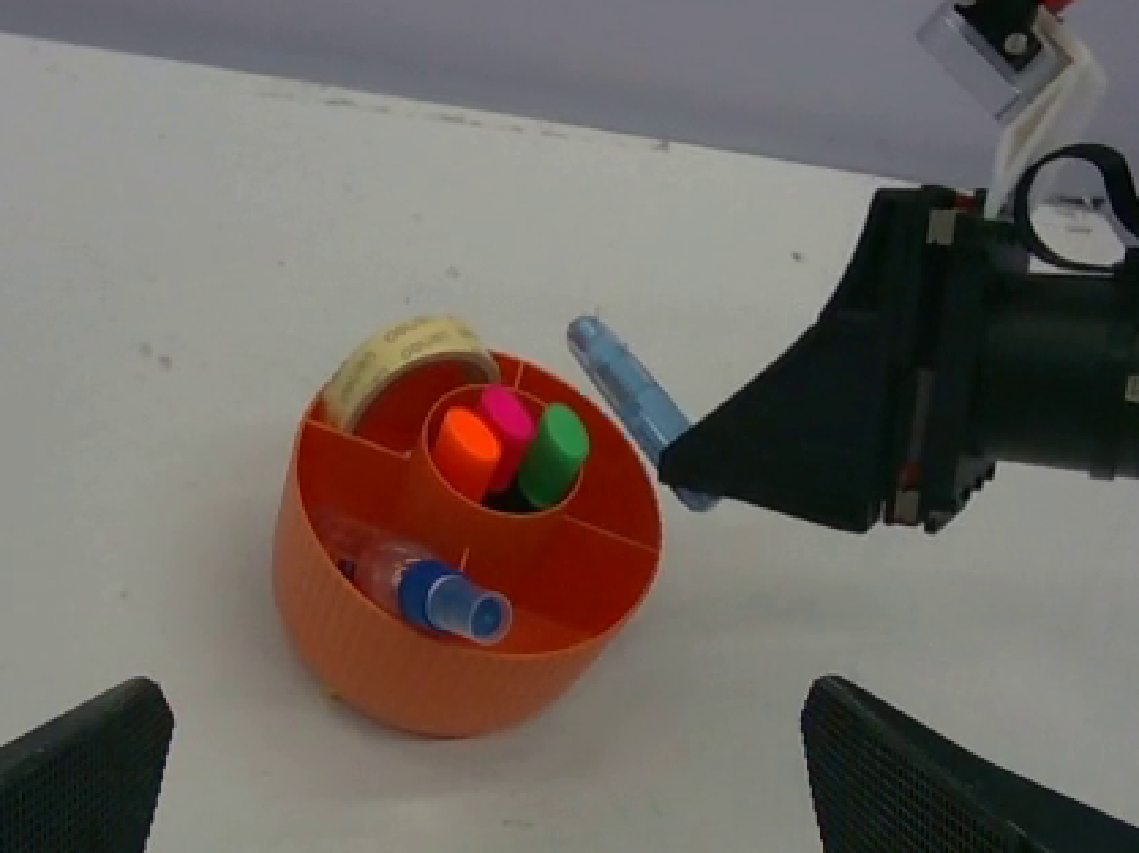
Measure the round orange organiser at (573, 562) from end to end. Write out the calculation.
Actual span ~ 16.1 cm
Endpoints: (358, 706), (549, 376)
Apparent span = sqrt((549 - 358)**2 + (706 - 376)**2) = 381 px
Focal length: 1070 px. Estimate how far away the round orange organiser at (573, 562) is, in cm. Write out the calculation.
Depth = focal length * actual span / apparent span = 1070 * 16.1 / 381 = 45.2 cm
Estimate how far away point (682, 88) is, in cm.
76.5
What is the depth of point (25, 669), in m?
0.410
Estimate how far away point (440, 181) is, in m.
0.652
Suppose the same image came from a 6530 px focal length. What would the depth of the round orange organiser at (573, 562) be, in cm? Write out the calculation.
Depth = focal length * actual span / apparent span = 6530 * 16.1 / 381 = 275.9 cm
